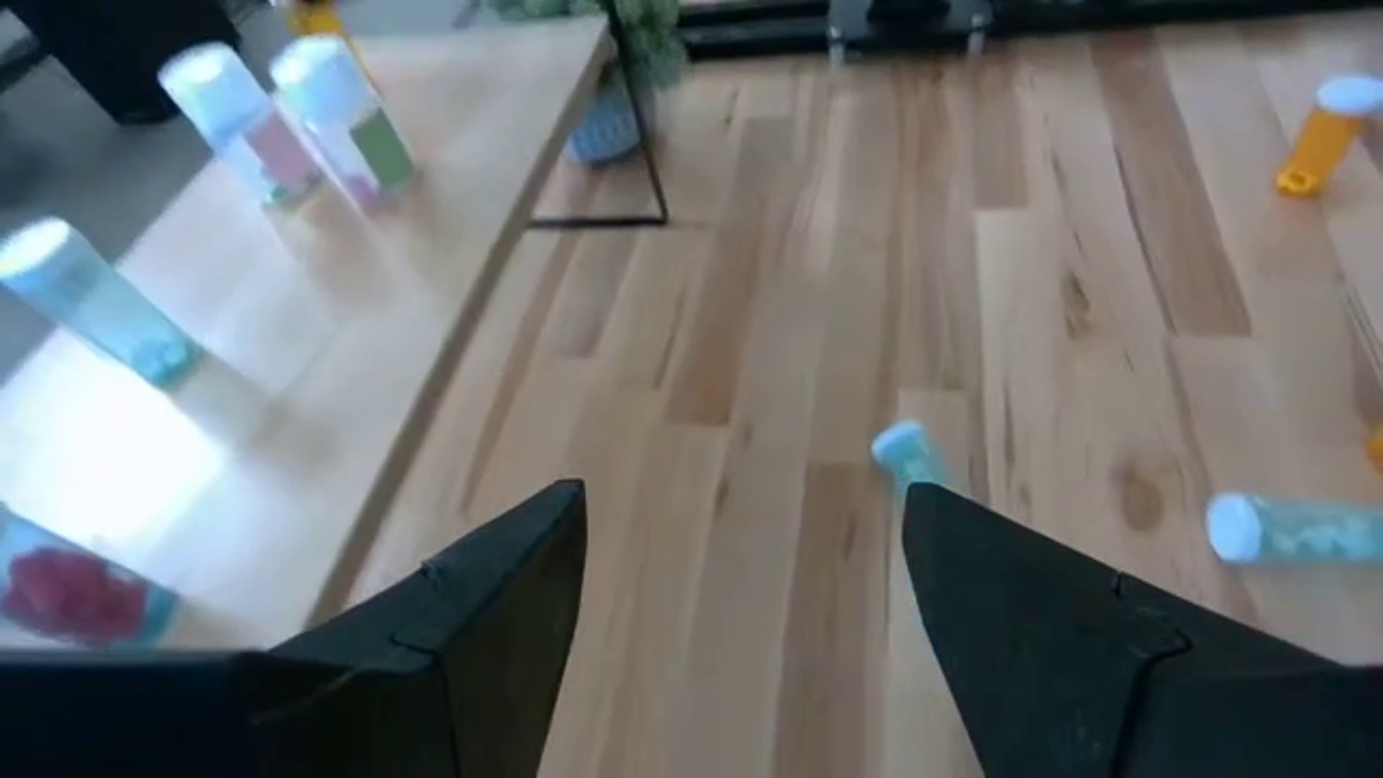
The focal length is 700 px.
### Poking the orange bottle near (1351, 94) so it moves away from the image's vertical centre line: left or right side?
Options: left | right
left

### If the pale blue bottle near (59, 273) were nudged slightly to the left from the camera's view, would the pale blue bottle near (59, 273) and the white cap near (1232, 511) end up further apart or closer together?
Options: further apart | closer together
further apart

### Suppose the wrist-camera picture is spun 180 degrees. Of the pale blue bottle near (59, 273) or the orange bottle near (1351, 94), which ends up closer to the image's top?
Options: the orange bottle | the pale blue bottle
the pale blue bottle

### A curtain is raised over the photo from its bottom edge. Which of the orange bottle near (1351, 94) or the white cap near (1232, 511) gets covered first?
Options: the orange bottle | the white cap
the white cap

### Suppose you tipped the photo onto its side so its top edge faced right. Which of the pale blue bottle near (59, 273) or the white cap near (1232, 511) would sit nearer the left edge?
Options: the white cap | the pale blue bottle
the white cap

